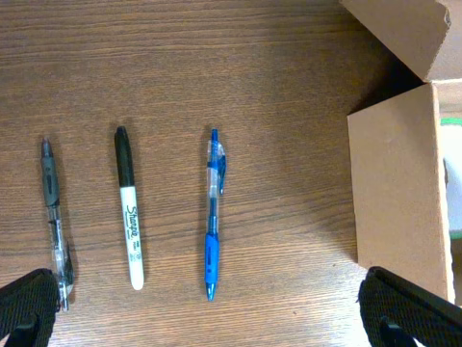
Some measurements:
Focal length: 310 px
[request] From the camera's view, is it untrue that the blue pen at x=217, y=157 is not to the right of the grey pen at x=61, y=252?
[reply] Yes.
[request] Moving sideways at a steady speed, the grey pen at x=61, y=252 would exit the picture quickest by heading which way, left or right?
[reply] Left.
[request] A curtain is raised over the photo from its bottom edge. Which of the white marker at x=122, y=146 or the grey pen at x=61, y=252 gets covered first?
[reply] The grey pen.
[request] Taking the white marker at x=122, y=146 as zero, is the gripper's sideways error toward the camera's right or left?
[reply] Right.
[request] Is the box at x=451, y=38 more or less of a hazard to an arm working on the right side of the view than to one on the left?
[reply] More.
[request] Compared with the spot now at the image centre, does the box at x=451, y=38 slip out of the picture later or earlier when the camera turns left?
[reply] Earlier.
